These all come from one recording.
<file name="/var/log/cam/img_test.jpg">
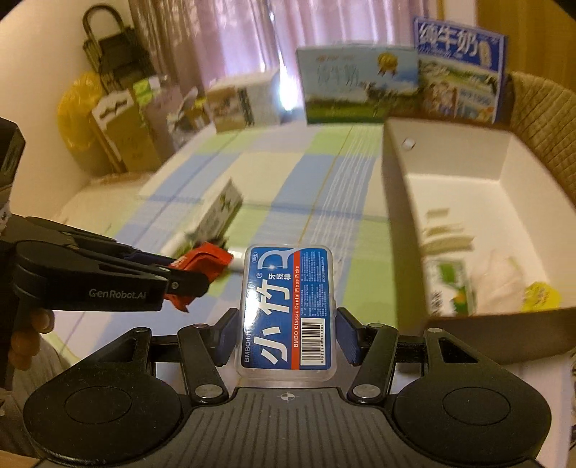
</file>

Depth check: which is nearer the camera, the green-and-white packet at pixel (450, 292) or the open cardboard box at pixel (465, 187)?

The green-and-white packet

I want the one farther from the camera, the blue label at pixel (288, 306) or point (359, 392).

The blue label at pixel (288, 306)

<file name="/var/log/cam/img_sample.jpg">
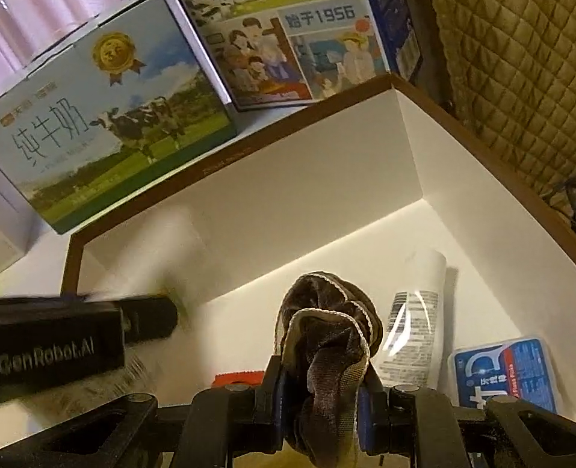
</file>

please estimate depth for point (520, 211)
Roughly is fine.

181 millimeters

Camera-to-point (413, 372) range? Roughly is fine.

243 millimeters

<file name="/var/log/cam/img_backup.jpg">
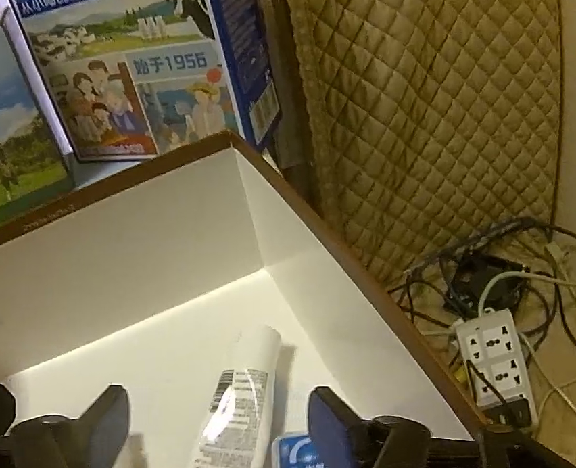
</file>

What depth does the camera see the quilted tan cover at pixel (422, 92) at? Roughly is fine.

599 millimeters

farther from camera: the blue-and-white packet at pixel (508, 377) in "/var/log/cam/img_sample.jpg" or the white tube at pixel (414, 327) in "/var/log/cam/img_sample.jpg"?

The white tube

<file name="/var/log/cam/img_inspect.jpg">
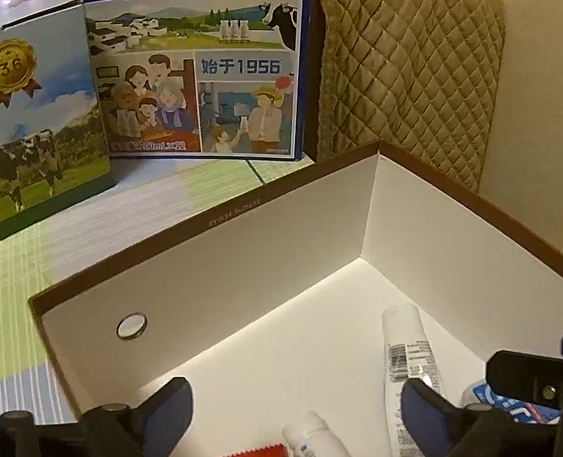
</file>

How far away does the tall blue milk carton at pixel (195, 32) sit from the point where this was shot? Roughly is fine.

390 millimeters

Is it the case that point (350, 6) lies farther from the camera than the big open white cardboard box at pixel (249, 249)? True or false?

True

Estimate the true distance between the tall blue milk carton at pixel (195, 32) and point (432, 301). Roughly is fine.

314 millimeters

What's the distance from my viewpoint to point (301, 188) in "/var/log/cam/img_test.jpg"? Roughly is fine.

446 millimeters

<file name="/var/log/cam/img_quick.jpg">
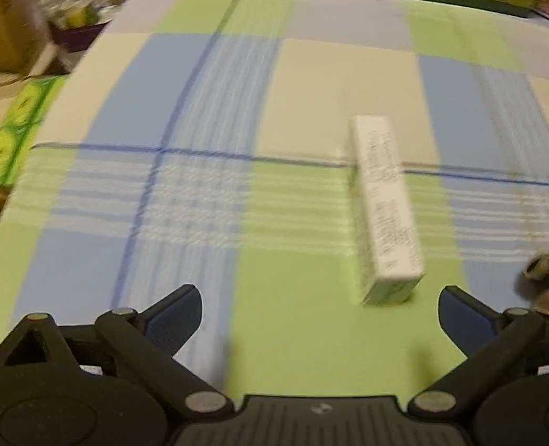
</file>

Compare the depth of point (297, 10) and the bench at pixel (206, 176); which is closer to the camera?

The bench at pixel (206, 176)

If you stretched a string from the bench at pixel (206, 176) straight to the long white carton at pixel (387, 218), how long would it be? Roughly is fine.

133 millimeters

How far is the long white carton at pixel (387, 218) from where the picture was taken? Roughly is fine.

210 millimeters

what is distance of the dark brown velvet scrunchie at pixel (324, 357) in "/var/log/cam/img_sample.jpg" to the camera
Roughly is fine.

121 millimeters

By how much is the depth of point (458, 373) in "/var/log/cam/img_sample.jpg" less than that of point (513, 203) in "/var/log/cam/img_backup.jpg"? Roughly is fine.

521 millimeters

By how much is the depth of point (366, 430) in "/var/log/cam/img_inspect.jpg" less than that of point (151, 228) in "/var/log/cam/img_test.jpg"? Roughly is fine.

185 millimeters

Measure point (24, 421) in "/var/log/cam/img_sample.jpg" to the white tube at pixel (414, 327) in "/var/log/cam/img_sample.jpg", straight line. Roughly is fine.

369 millimeters

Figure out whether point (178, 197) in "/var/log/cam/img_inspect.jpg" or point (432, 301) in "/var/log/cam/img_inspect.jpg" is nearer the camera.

Point (432, 301) in "/var/log/cam/img_inspect.jpg"

